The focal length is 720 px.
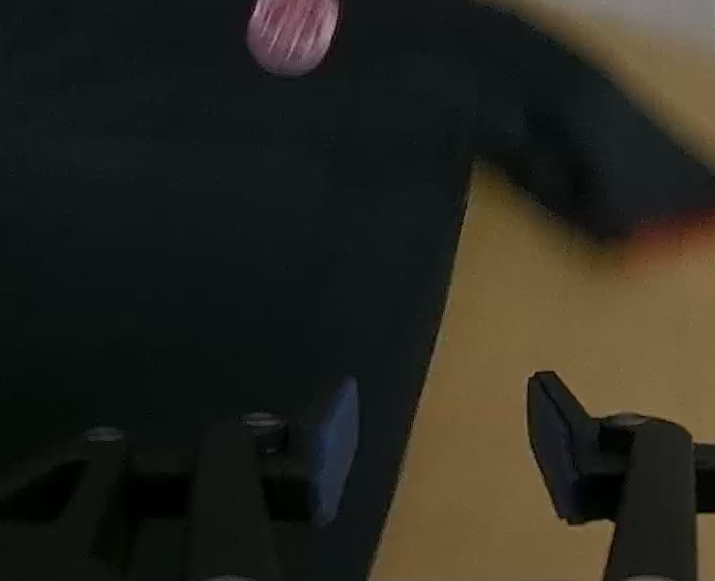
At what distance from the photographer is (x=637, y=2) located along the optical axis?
0.436 m

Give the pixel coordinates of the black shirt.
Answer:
(44,162)

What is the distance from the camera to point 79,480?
0.291 feet

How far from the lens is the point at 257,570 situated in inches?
2.64

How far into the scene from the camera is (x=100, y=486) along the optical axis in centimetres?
8.4

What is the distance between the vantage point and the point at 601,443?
104 mm

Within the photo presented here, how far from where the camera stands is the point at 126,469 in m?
0.092
